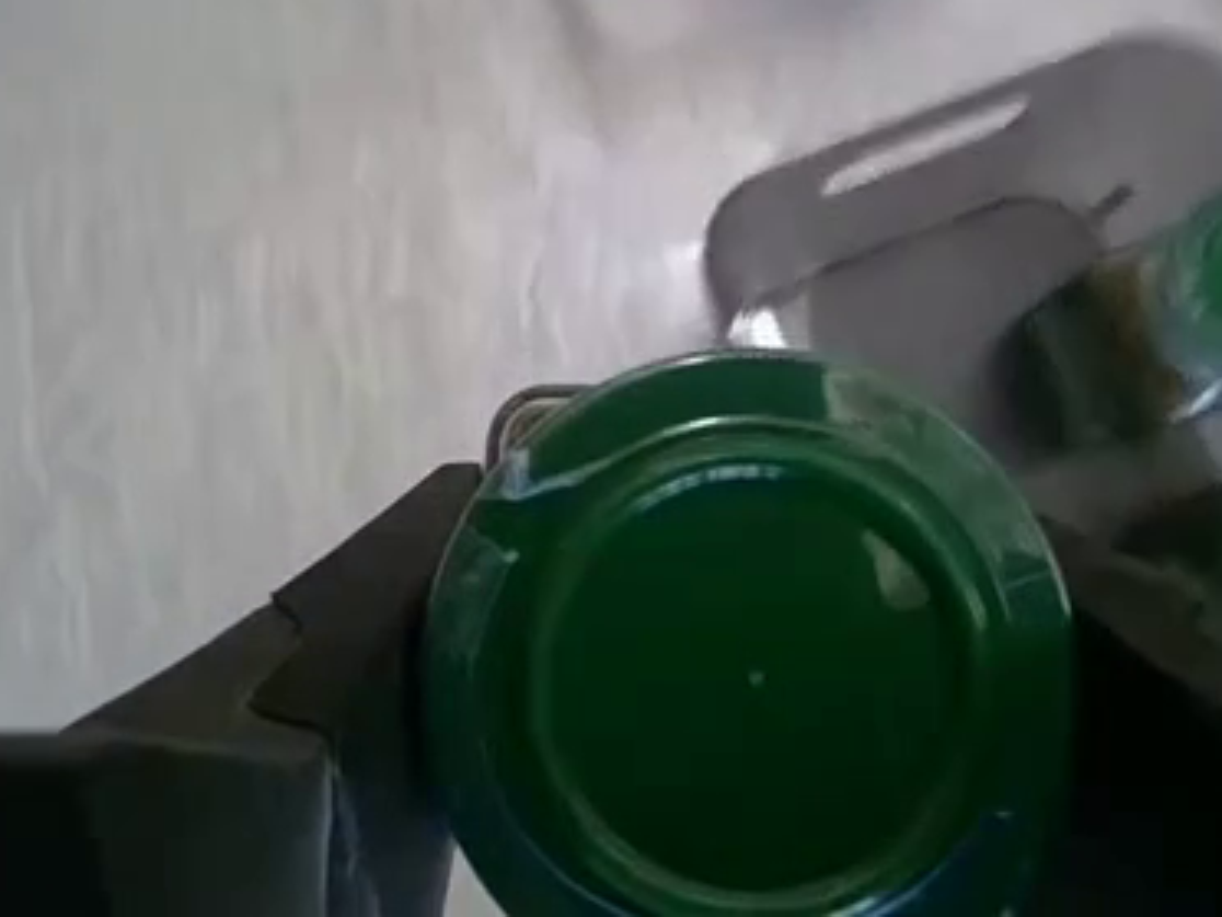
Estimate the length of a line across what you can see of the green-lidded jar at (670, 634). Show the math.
Real span: about 4.4 cm
Edges: (425, 634), (1065, 634)
Apparent span = 1065 - 425 = 640 px
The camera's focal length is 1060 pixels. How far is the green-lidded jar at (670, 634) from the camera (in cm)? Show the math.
Distance = focal length * real span / apparent span = 1060 * 4.4 / 640 = 7.3 cm
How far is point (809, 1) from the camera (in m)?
0.361
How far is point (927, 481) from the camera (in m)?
0.073
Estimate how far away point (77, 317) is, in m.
0.353
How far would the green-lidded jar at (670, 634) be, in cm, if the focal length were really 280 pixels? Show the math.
Distance = focal length * real span / apparent span = 280 * 4.4 / 640 = 1.9 cm
